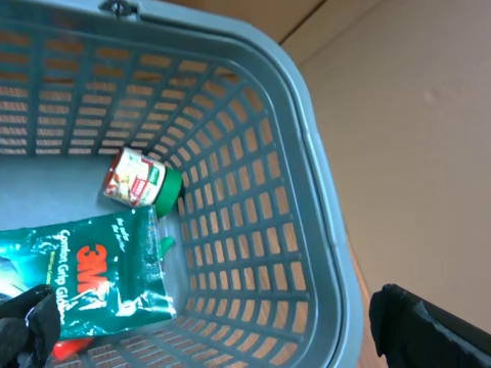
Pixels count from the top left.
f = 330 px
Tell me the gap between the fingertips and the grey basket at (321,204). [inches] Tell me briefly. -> The grey basket at (321,204) is 8.1in away.
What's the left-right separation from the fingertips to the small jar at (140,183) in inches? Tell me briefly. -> Looks like 3.7in to the left.
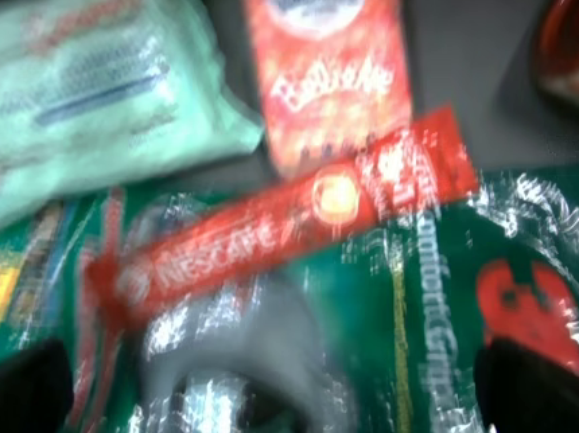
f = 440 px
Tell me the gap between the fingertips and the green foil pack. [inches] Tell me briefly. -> The green foil pack is 3.8in away.
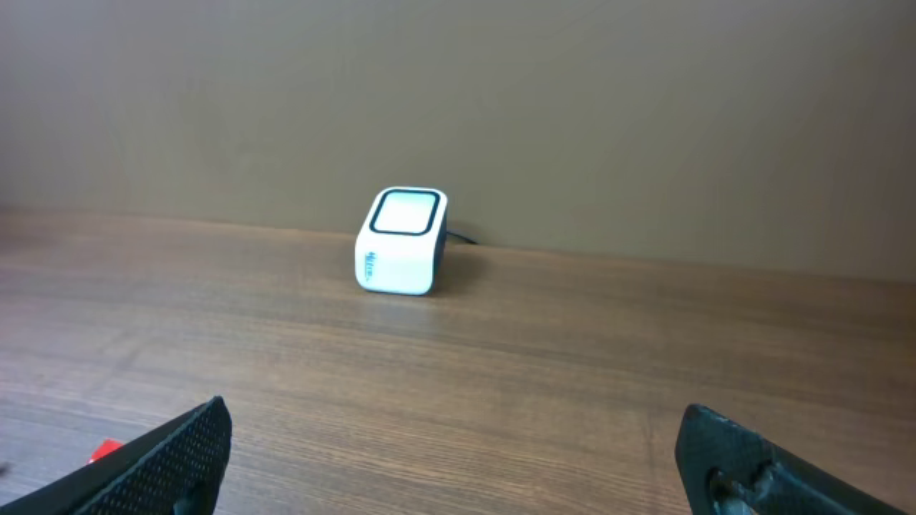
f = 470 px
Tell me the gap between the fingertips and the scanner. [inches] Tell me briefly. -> The scanner is 16.3in away.
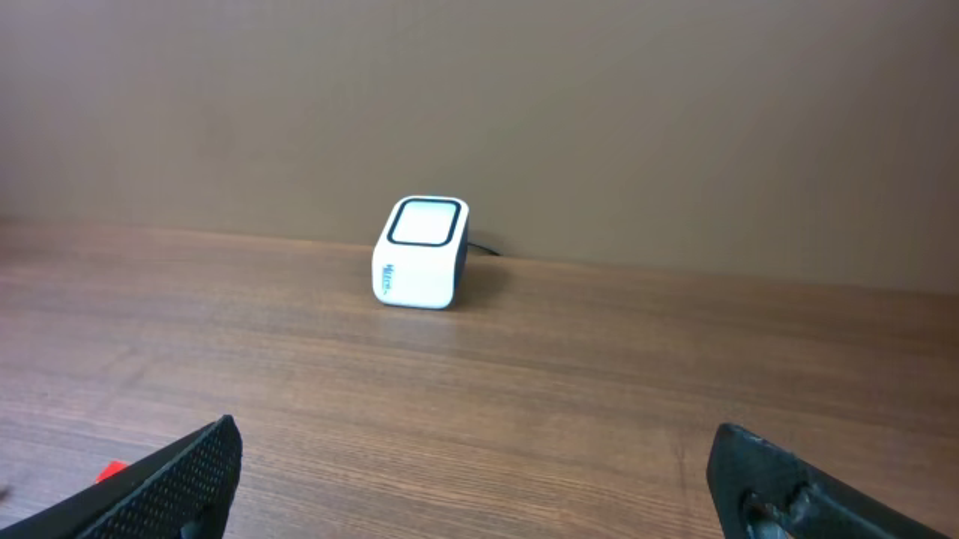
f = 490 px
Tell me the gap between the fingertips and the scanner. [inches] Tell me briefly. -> The scanner is 16.4in away.
